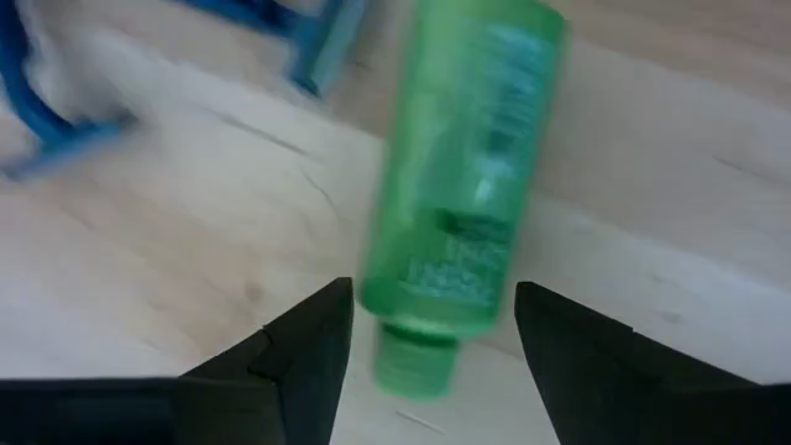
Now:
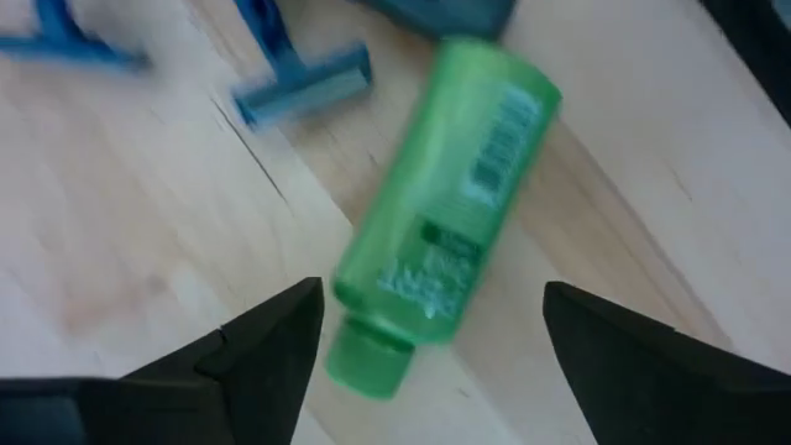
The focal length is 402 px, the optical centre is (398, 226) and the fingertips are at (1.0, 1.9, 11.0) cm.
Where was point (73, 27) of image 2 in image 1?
[60, 121]
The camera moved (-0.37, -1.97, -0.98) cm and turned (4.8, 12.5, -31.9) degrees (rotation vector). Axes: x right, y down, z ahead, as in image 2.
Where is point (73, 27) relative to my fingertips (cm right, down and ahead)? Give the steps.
In image 1: (60, 121)
Lens distortion: small
Without the rotation = (60, 121) rotated by (-4.8, -12.5, 31.9) degrees = (28, -79)
Shift in y = -79 − 27 = -106 px
Pixels from centre = -79 − 226 = -305 px
Depth = (focal length × move down − pixels from centre × move ahead) ÷ shift = (402 × (-1.97) − (-305) × (-0.98)) ÷ (-106) = (-791.94 − 298.9) ÷ (-106) = -1090.84 ÷ (-106) = 10.3 cm
Right of the camera ≈ -8.5 cm
Down from the camera ≈ -5.2 cm
From the fingertips = (right, down, depth) − fingertips = (-8.5, -5.2, 10.3) − (1.0, 1.9, 11.0) = (-9.5, -7.1, -0.7) cm
Between the fingers? no
